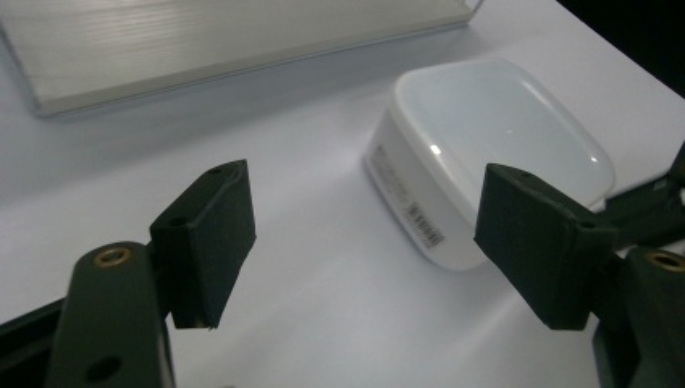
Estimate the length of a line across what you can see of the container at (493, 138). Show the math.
True size ≈ 13.3 cm
Opposite edges: (383, 197), (566, 110)
Apparent size = sqrt((566 - 383)^2 + (197 - 110)^2) = 203 px
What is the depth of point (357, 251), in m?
0.20
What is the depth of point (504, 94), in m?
0.22
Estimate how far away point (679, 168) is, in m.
0.14
